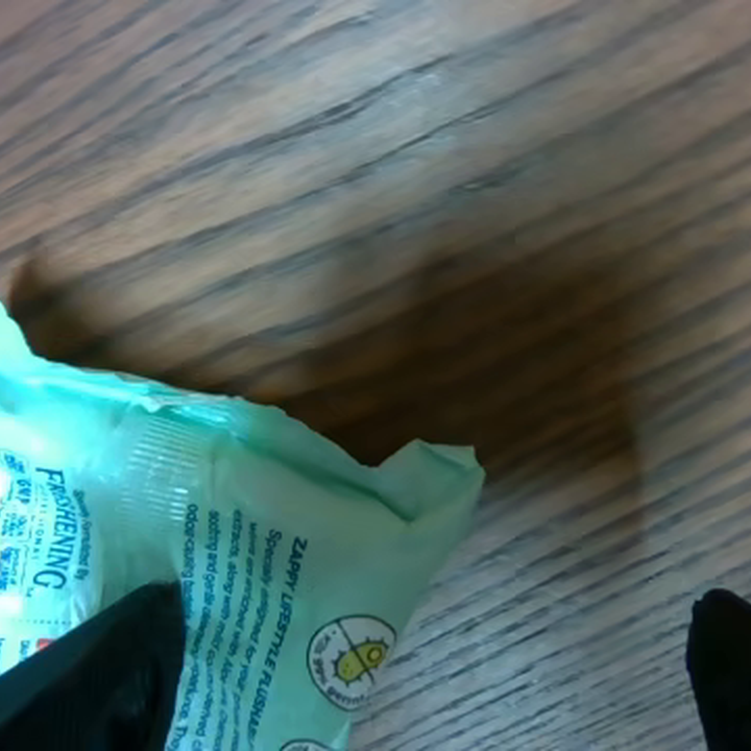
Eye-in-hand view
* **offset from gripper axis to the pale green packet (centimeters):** left by 4.6, up by 1.9
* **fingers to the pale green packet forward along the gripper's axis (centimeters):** 0.5
